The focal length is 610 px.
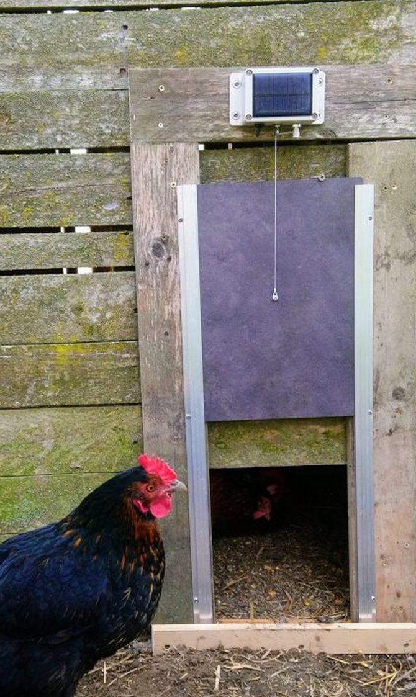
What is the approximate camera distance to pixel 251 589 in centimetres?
293

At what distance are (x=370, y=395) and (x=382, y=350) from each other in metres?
0.19

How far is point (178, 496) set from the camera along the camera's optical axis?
251 cm

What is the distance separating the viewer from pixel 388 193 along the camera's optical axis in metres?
2.46

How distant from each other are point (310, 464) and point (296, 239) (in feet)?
3.09

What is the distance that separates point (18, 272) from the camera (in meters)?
2.48

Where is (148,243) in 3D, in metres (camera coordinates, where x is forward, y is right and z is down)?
(2.45, -0.24, -0.42)

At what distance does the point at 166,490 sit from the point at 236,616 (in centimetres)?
106

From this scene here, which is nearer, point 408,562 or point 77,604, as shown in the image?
point 77,604

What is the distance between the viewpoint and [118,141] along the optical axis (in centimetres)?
244

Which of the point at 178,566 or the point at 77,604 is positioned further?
the point at 178,566

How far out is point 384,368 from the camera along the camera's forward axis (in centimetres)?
252

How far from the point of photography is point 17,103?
7.86ft

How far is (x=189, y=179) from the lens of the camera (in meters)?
2.43

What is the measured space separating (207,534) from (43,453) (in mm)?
776

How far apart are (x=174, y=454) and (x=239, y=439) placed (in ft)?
0.94

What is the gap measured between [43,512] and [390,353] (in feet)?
5.29

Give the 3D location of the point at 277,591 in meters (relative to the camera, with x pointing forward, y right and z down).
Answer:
(2.91, 0.34, 1.18)

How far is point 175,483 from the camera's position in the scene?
6.65ft

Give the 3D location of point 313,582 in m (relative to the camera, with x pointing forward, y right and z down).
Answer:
(2.96, 0.52, 1.15)
